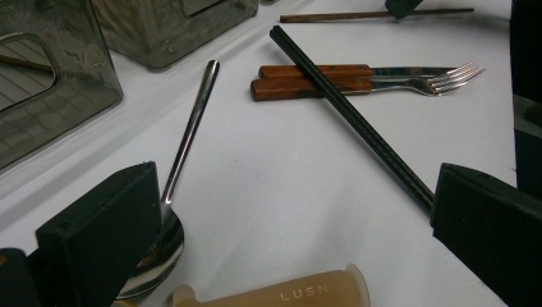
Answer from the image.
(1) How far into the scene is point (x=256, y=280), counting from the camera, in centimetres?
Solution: 12.7cm.
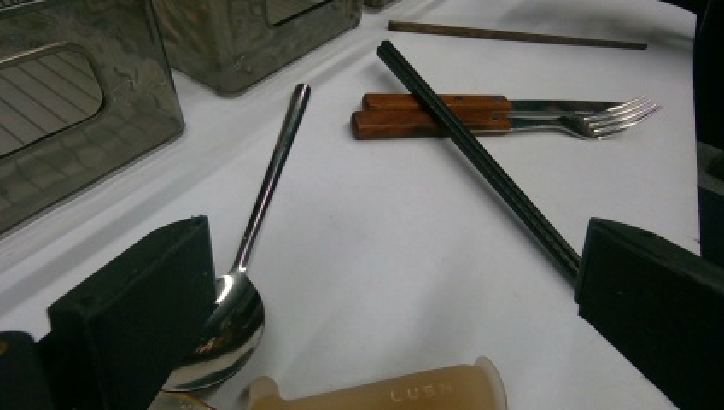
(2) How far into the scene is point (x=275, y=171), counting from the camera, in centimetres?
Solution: 18.7cm.
